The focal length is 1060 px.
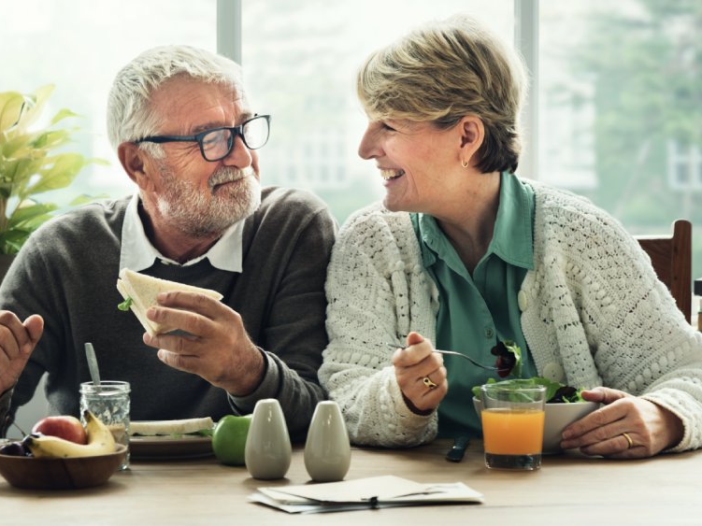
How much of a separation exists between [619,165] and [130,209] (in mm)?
1699

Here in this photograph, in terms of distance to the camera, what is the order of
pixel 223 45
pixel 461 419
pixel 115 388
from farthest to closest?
pixel 223 45 → pixel 461 419 → pixel 115 388

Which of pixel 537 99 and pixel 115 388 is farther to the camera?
pixel 537 99

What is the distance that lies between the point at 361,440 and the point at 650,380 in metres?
0.56

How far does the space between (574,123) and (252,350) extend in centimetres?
177

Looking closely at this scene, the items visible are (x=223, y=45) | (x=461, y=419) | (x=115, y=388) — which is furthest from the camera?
(x=223, y=45)

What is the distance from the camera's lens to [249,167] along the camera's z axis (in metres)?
2.16

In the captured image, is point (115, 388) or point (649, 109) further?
point (649, 109)

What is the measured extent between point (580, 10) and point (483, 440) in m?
1.86

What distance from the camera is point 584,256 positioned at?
80.4 inches

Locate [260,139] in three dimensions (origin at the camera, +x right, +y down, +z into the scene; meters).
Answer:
(-0.19, -0.26, 2.20)

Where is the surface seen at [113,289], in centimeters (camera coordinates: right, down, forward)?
(-49, 5, 215)

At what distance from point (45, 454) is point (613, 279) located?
1107 millimetres

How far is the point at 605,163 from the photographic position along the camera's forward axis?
130 inches

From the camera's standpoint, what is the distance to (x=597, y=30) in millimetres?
3234

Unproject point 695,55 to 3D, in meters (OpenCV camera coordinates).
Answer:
(1.07, -0.64, 3.30)

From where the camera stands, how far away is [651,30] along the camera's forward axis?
10.7 ft

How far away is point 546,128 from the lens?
323 centimetres

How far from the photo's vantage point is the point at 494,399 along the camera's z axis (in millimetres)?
1636

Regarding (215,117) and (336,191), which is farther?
(336,191)

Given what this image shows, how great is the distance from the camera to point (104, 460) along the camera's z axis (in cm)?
147

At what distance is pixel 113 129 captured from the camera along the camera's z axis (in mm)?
2249

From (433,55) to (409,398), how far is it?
0.70 meters
